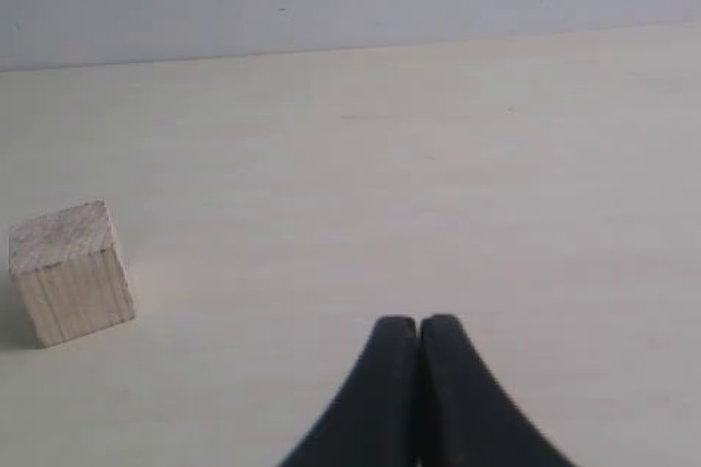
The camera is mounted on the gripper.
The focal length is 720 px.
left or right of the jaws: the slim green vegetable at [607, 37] I can't see the slim green vegetable here.
